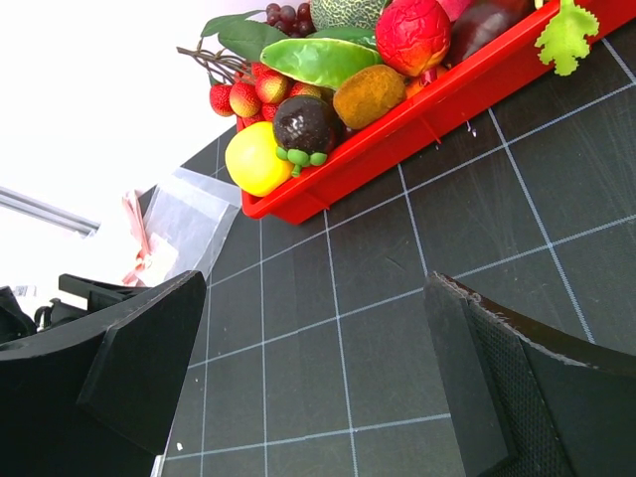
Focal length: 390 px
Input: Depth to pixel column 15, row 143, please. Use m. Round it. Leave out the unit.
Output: 0.71
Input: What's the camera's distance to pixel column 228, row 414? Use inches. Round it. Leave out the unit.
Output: 18
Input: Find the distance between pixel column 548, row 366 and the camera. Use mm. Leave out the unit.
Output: 72
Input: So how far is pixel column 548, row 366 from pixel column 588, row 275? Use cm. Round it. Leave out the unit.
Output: 26
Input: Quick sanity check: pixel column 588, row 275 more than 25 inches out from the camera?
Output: Nope
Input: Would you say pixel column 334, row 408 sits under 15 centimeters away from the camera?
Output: Nope
